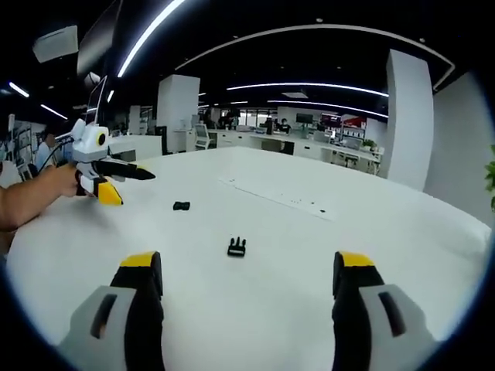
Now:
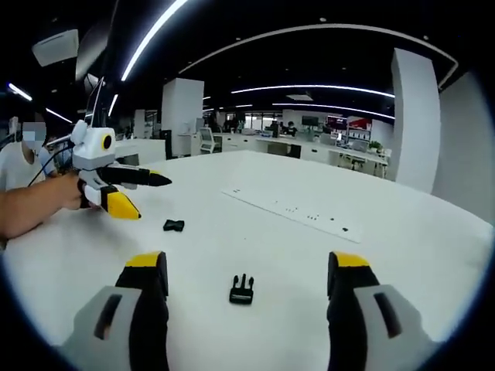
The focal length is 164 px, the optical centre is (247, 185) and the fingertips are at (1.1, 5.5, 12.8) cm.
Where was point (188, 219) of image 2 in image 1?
[192, 202]
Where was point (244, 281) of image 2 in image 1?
[238, 242]
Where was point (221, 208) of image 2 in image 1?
[218, 194]
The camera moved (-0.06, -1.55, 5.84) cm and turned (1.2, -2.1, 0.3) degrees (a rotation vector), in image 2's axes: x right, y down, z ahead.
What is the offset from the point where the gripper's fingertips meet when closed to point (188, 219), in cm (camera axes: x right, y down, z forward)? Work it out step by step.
Match in image 1: (192, 202)
Lens distortion: too large to triangulate
Estimated depth ≈ 24.0 cm
Right of the camera ≈ -9.2 cm
Down from the camera ≈ 5.4 cm
From the fingertips = (right, down, depth) - fingertips = (-9.2, 5.4, 24.0) - (1.1, 5.5, 12.8) = (-10.3, -0.1, 11.2) cm
Is that point where the fingertips would close? no
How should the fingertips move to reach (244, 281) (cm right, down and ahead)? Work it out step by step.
Match in image 1: (238, 242)
Lens distortion: too large to triangulate
Estimated depth ≈ 13.3 cm
Right of the camera ≈ -0.3 cm
Down from the camera ≈ 9.0 cm
From the fingertips = (right, down, depth) - fingertips = (-0.3, 9.0, 13.3) - (1.1, 5.5, 12.8) = (-1.4, 3.5, 0.5) cm
Is that point where the fingertips would close? no
